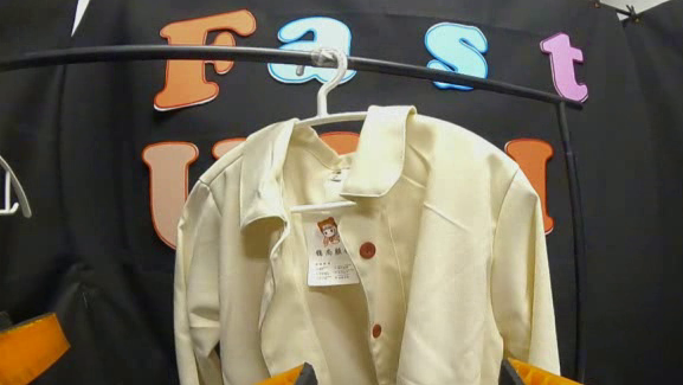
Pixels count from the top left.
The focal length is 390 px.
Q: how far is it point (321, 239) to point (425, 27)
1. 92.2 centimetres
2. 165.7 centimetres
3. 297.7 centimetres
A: 1
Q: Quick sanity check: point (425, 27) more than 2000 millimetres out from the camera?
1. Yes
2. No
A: 2
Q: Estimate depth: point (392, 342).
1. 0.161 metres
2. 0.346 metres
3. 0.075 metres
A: 2
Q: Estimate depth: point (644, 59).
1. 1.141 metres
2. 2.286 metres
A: 1
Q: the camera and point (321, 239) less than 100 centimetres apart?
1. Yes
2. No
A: 1
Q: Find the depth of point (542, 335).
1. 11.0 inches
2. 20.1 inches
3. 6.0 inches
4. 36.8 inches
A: 1
